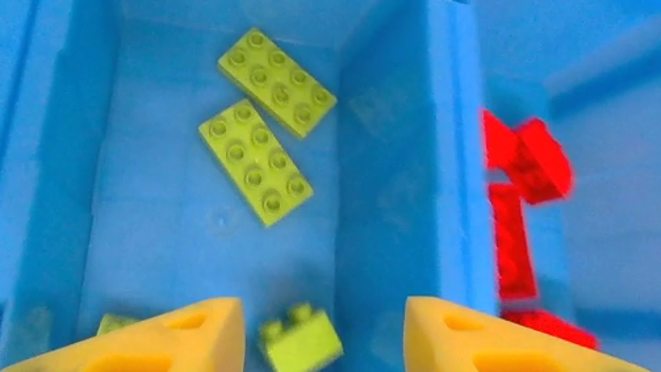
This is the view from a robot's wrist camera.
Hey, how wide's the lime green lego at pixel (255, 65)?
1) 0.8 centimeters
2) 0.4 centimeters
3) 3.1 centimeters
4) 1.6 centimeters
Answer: 3) 3.1 centimeters
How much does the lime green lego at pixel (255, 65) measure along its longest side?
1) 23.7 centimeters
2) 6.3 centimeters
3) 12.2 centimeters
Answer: 2) 6.3 centimeters
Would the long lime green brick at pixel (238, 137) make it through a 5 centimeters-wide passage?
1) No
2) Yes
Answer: 2) Yes
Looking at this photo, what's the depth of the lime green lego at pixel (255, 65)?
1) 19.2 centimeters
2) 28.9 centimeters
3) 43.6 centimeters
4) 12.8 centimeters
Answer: 2) 28.9 centimeters
